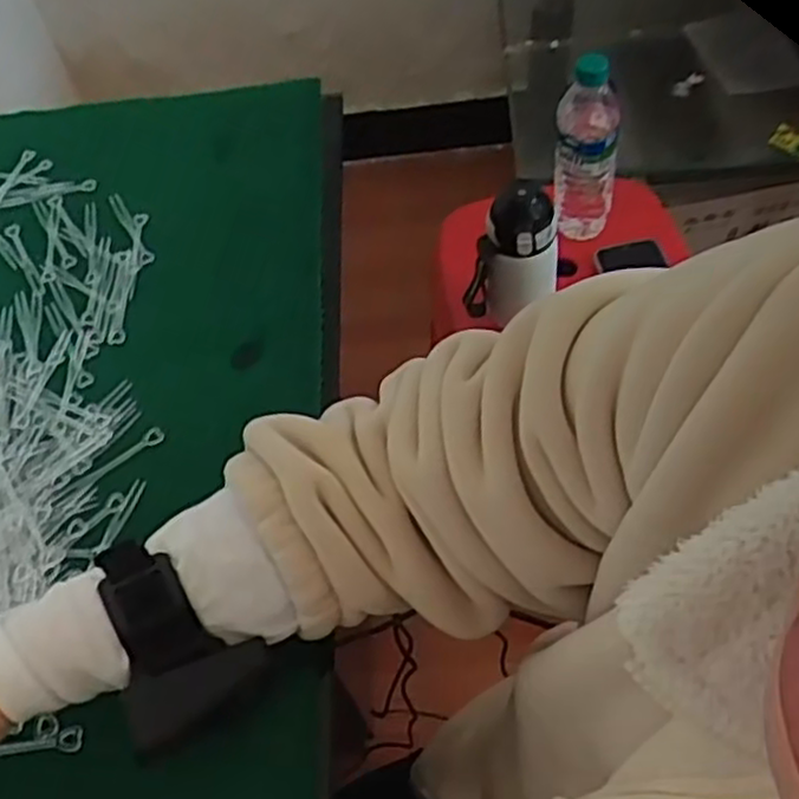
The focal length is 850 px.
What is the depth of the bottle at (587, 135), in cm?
93.5
